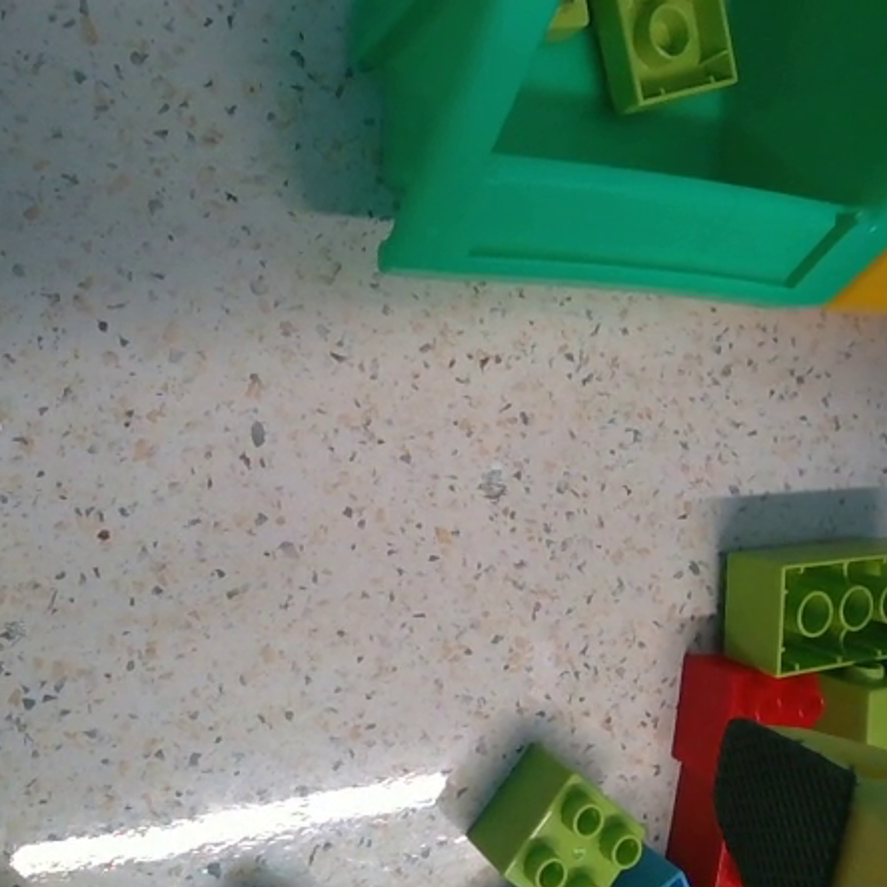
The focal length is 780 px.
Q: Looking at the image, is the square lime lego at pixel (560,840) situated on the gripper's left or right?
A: right
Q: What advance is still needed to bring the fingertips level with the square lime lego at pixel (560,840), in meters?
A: 0.066
